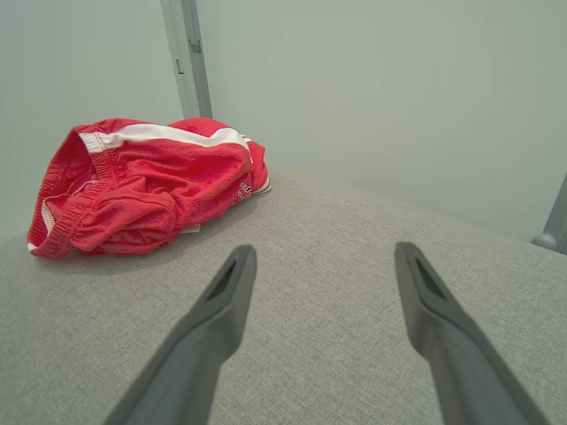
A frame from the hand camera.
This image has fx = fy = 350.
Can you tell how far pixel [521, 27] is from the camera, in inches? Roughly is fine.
Around 20 in
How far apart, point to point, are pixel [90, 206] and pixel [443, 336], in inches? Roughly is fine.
Around 13 in
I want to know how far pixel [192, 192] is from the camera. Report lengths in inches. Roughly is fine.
Around 14 in
